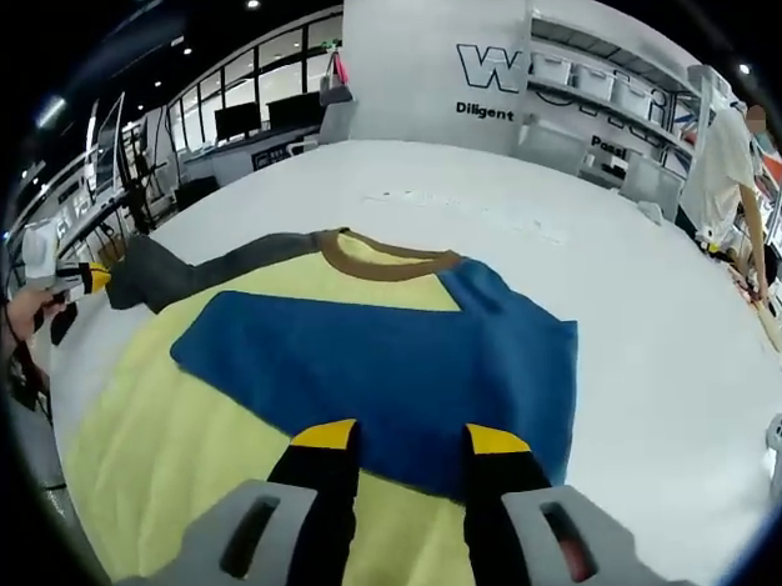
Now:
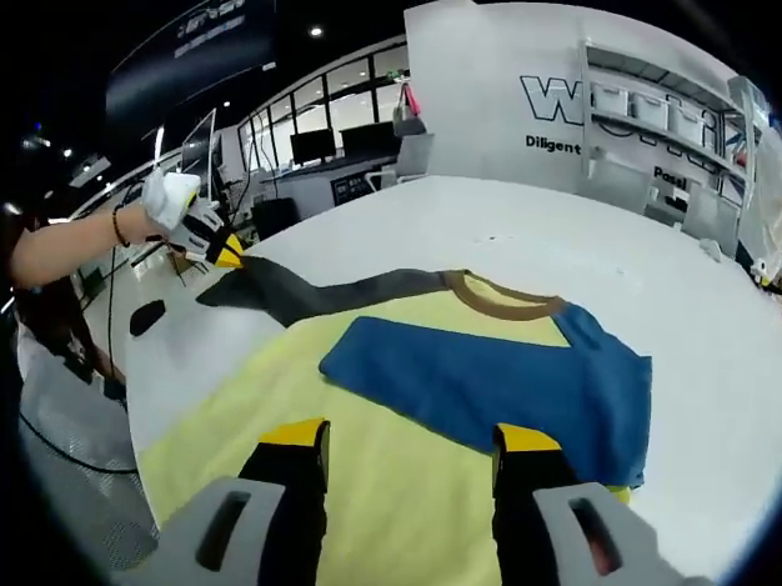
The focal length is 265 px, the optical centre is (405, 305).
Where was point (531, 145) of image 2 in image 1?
[461, 111]
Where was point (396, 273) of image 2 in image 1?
[267, 238]
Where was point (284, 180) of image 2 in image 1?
[206, 158]
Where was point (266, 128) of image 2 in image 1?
[195, 106]
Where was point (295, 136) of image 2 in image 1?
[220, 112]
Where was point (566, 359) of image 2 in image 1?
[453, 326]
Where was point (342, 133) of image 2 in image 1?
[269, 105]
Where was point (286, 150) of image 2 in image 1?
[211, 127]
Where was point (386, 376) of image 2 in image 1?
[231, 358]
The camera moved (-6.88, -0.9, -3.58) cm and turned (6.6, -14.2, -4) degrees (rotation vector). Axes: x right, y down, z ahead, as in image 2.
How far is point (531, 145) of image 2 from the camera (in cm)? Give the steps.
Match in image 1: (461, 111)
Lens distortion: too large to triangulate
Estimated depth ≈ 193.9 cm
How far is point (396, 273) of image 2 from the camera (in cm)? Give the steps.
Match in image 1: (267, 238)
Lens distortion: too large to triangulate
Estimated depth ≈ 32.7 cm
